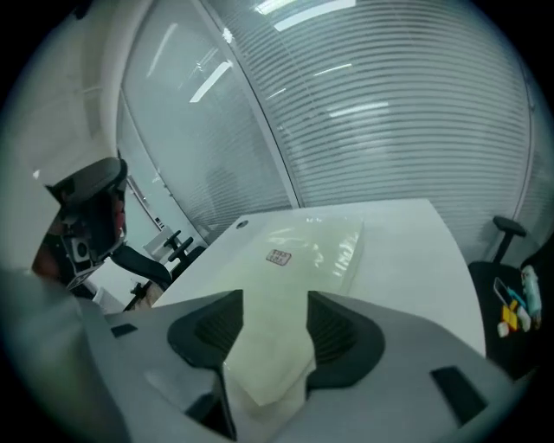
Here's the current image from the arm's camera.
> how far the surface at column 300, row 210 from the surface at column 293, row 243
Give it in mm.
177 millimeters.
> Give me the depth of the surface at column 182, row 170. Give it in mm.
703 millimeters.
> What's the depth of the surface at column 376, row 227 in this frame? Give it in mm.
261 millimeters.
> Could you check which is nearer to the camera, the surface at column 293, row 243 or the surface at column 255, row 279?
The surface at column 255, row 279.
> How much depth separates the surface at column 307, row 181 from the surface at column 221, row 202? Give it in mm.
268 millimeters.
> Estimate the camera's range to the surface at column 300, row 210. Give it in mm.
483 millimeters.
